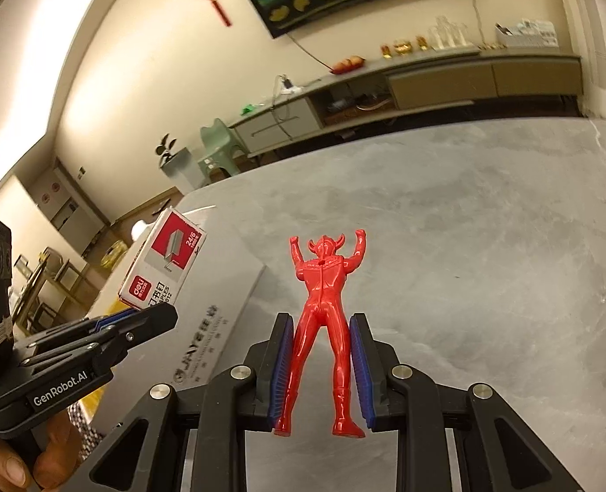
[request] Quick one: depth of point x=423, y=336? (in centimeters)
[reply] Approximately 22.1 cm.
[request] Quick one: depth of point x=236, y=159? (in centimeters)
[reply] Approximately 213.5 cm.
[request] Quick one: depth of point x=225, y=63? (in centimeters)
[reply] Approximately 168.1 cm.
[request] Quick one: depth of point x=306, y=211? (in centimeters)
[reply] Approximately 45.7 cm.
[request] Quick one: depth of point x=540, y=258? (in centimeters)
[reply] Approximately 19.8 cm.
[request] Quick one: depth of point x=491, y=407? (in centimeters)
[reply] Approximately 5.0 cm.
